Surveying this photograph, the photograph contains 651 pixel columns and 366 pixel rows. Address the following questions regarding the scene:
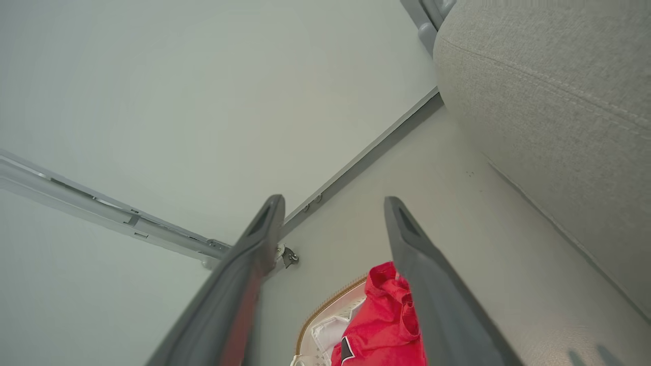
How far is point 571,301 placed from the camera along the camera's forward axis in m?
0.349

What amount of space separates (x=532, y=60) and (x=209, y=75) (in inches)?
24.06

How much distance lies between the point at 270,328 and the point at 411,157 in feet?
2.279

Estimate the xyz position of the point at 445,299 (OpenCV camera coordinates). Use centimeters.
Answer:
(3.1, 3.1, 6.4)

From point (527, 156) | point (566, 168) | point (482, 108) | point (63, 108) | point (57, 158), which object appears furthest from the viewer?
point (57, 158)

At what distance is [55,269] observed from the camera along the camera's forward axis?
541 mm

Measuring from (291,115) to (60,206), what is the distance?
0.650m

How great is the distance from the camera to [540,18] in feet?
0.703

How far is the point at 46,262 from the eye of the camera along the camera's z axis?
21.02 inches

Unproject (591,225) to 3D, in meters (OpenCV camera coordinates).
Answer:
(0.245, 0.040, 0.219)

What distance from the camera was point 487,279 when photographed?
44.1 centimetres

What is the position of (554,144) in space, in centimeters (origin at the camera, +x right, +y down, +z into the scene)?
(19.7, -3.3, 20.8)

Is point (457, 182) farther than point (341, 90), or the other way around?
point (341, 90)

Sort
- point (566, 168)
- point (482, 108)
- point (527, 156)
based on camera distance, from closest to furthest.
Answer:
1. point (566, 168)
2. point (527, 156)
3. point (482, 108)

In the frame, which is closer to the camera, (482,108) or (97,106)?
(482,108)

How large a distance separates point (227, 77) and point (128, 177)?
43.6 cm

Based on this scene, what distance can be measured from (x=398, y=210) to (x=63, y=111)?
84.0cm

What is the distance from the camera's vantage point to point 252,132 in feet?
2.288

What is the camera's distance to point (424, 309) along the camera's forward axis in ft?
0.233

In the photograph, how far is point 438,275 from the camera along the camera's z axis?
0.070 m

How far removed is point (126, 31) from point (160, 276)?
623mm

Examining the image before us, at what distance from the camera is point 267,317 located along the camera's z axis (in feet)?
2.748

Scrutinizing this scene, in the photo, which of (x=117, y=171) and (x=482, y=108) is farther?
(x=117, y=171)
